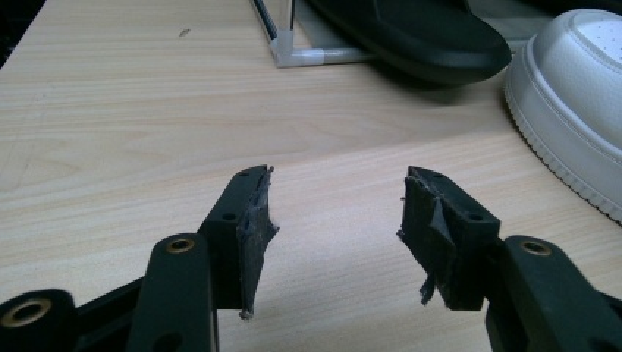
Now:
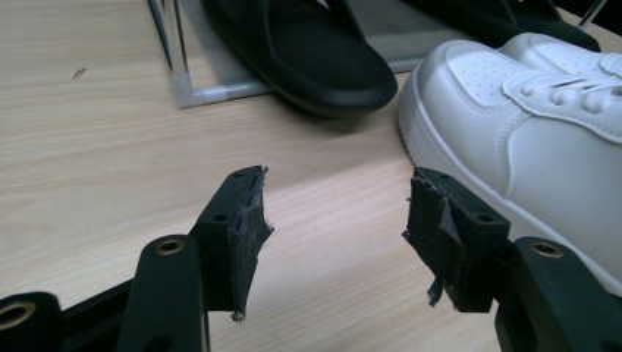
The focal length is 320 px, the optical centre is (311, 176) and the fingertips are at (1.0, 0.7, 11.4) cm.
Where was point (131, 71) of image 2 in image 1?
[231, 33]
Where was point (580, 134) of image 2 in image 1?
out of view
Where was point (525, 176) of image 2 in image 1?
out of view
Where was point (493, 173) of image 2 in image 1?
out of view
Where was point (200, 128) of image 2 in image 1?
[298, 86]
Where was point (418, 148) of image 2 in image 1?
[532, 120]
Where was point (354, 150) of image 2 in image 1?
[457, 120]
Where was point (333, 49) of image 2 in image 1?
[439, 17]
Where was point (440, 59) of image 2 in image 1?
[567, 25]
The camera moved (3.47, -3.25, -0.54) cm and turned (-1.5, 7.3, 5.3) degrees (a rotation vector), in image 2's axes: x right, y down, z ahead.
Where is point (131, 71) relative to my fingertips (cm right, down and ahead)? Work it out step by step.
In image 1: (231, 33)
Lens distortion: small
Corrected for the turn = (231, 33) rotated by (1.5, -7.3, -5.3) degrees = (170, 27)
Shift in y = 27 − 71 = -44 px
Pixels from centre = 27 − 176 = -149 px
Depth = (focal length × move down − pixels from centre × move ahead) ÷ shift = (320 × (-3.25) − (-149) × (-0.54)) ÷ (-44) = (-1040 − 80.46) ÷ (-44) = -1120.46 ÷ (-44) = 25.5 cm
Right of the camera ≈ -14.5 cm
Down from the camera ≈ -8.5 cm
From the fingertips = (right, down, depth) − fingertips = (-14.5, -8.5, 25.5) − (1.0, 0.7, 11.4) = (-15.5, -9.2, 14.1) cm
If I closed now, would that point be between the fingertips? no
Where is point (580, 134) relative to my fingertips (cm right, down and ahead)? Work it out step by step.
In image 1: out of view, so can't triangulate
Estimated depth ≈ 14.7 cm
Right of the camera ≈ 12.5 cm
Down from the camera ≈ -2.0 cm
From the fingertips = (right, down, depth) − fingertips = (12.5, -2.0, 14.7) − (1.0, 0.7, 11.4) = (11.5, -2.7, 3.3) cm
If I closed now, would that point be between the fingertips? no
